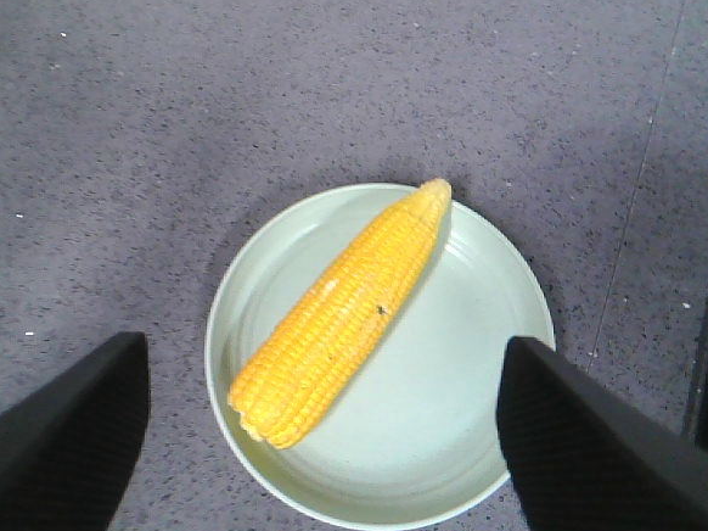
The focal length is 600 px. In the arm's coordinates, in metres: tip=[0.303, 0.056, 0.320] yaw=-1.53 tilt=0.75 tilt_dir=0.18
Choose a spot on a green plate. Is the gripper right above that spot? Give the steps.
Green plate: pixel (404, 454)
Spot straight below the gripper: (374, 435)
Gap right in the image ≈ 0.016 m
Gap up in the image ≈ -0.011 m
Image right, in the arm's axes = (cos(yaw), sin(yaw)) = (cos(-1.53), sin(-1.53)) = (0.041, -0.999)
Image up, in the arm's axes = (-sin(yaw), cos(yaw)) = (0.999, 0.041)
Move = gap right × image right + gap up × image up = 0.016 × (0.041, -0.999) + (-0.011) × (0.999, 0.041) = (-0.010, -0.016) m
Target = tip + move = (0.303, 0.056) + (-0.010, -0.016) = (0.293, 0.040) m
Length of the move = √((-0.010)² + (-0.016)²) = 0.019 m
Lined up (within 0.02 m)? 0.019 < 0.02, so yes
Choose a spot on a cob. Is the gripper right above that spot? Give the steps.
Cob: pixel (325, 337)
Spot straight below the gripper: (374, 435)
Gap right in the image ≈ -0.024 m
Gap up in the image ≈ 0.046 m
Image right, in the arm's axes = (cos(yaw), sin(yaw)) = (cos(-1.53), sin(-1.53)) = (0.041, -0.999)
Image up, in the arm's axes = (-sin(yaw), cos(yaw)) = (0.999, 0.041)
Move = gap right × image right + gap up × image up = -0.024 × (0.041, -0.999) + 0.046 × (0.999, 0.041) = (0.045, 0.026) m
Target = tip + move = (0.303, 0.056) + (0.045, 0.026) = (0.348, 0.082) m
Length of the move = √(0.045² + 0.026²) = 0.052 m
Lined up (within 0.02 m)? 0.052 ≥ 0.02, so no
